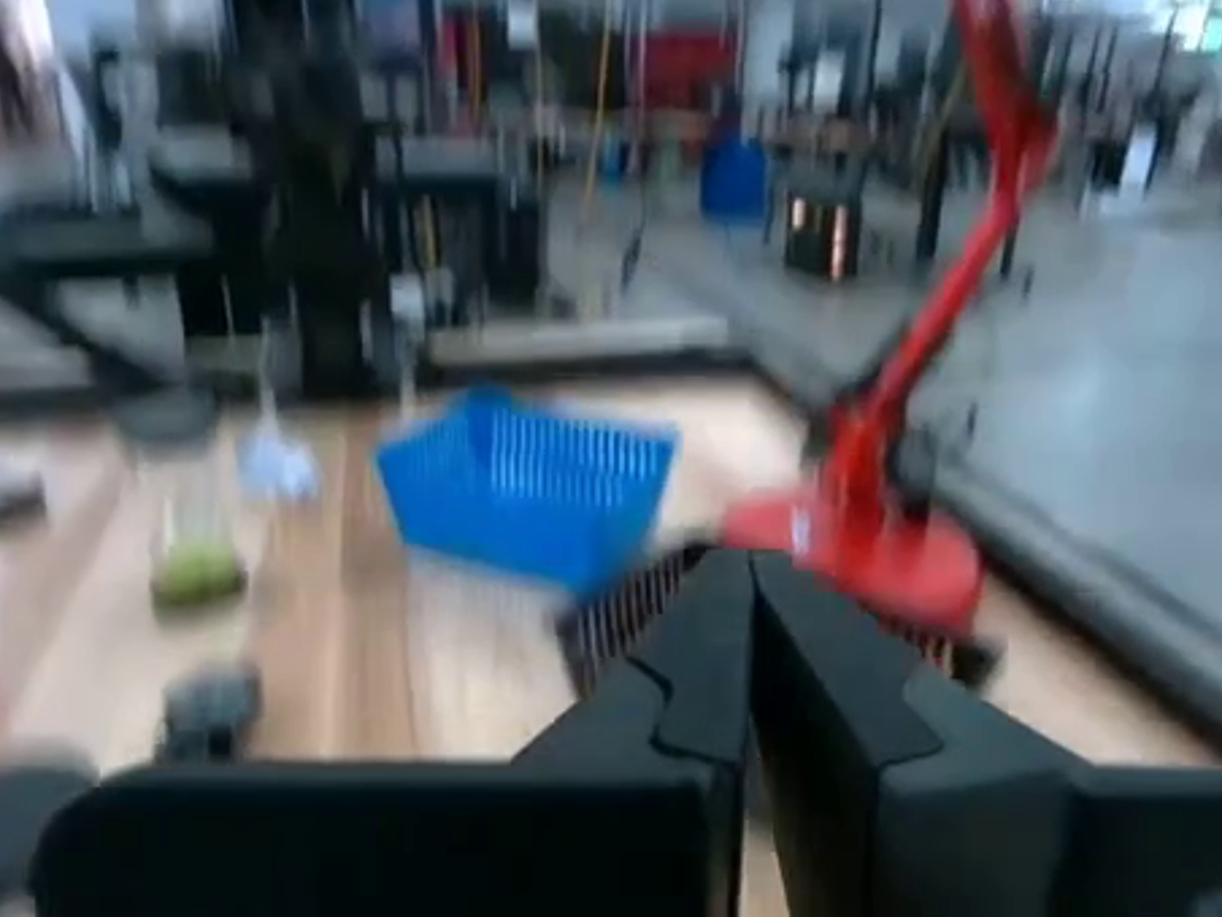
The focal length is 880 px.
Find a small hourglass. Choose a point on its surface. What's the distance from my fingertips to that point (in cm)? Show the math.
Where the fingertips would meet: pixel (749, 584), depth ≈ 10.9 cm
Small hourglass: pixel (166, 426), depth ≈ 41.3 cm
Ahead = object depth - fingertip depth = 41.3 - 10.9 = 30.4 cm
Right of the fingertips ≈ -24.5 cm
Down from the fingertips ≈ -2.3 cm
Distance = √(ahead² + right² + down²) = √(30.4² + (-24.5)² + (-2.3)²) = 39.1 cm
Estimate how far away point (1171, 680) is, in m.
0.405
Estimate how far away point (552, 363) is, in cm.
79.3
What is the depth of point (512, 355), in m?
0.809
